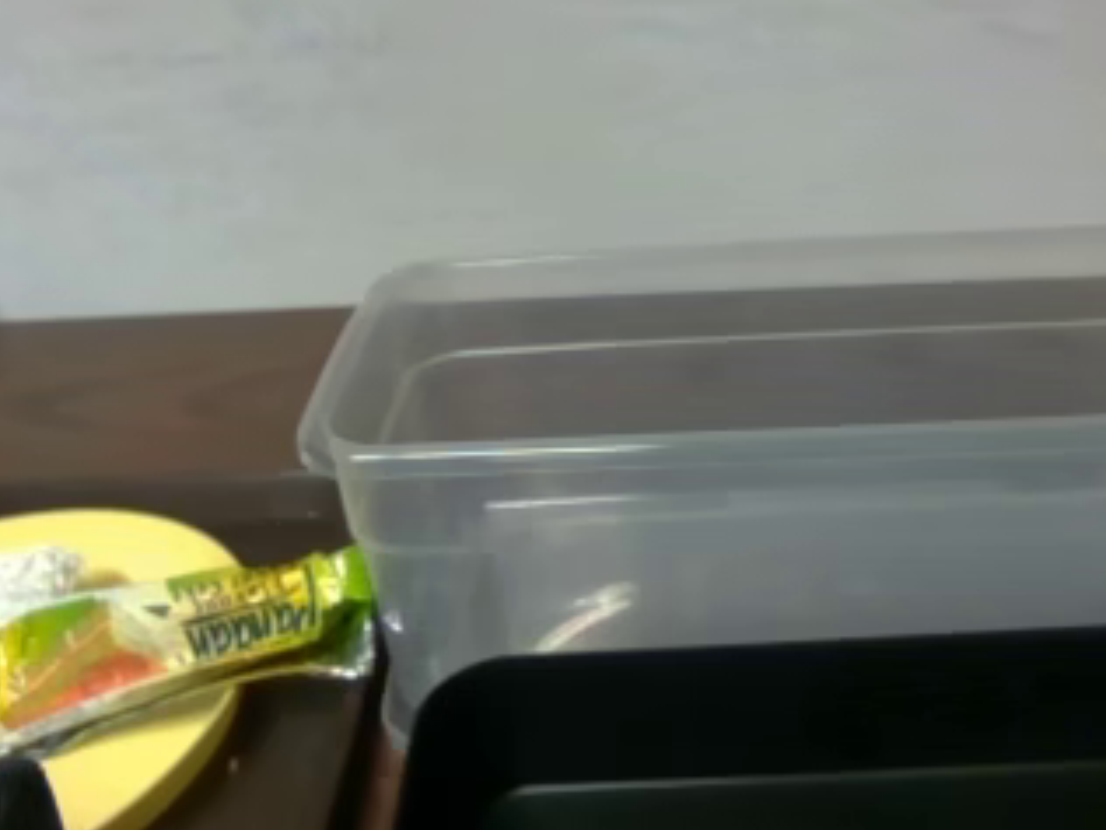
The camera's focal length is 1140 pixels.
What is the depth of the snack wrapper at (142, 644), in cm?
34.5
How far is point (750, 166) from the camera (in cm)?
58.0
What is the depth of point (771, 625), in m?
0.314
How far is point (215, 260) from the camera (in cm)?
62.5
